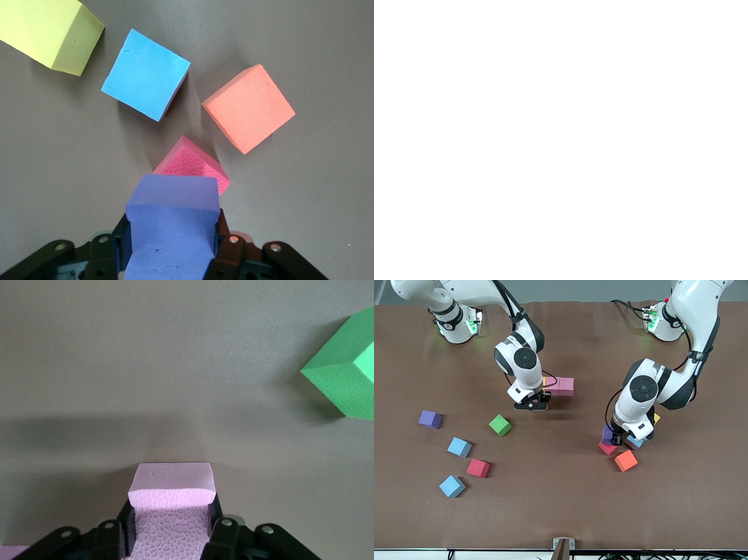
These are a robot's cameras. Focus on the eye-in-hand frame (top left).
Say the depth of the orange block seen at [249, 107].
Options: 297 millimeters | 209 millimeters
209 millimeters

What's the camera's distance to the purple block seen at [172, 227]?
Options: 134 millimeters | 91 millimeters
134 millimeters

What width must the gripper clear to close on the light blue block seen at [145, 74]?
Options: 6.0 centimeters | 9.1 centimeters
6.0 centimeters

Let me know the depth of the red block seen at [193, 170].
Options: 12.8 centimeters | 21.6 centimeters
21.6 centimeters

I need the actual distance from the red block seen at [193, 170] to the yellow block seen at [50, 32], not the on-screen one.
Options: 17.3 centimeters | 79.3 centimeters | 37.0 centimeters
17.3 centimeters

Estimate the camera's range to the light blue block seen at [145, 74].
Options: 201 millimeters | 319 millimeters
201 millimeters

